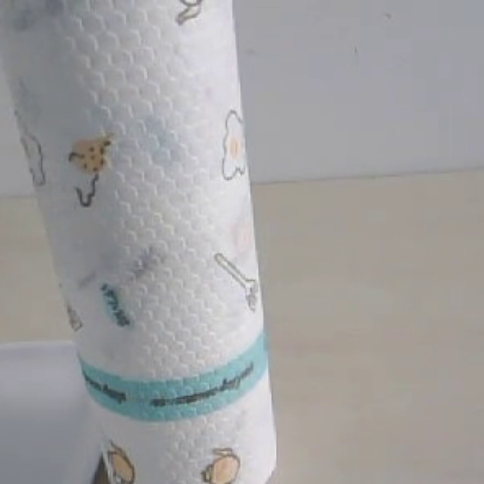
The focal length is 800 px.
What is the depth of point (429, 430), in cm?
39.8
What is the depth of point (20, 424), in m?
0.43
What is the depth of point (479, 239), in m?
0.56
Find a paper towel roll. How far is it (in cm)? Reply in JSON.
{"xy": [126, 90], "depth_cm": 25.8}
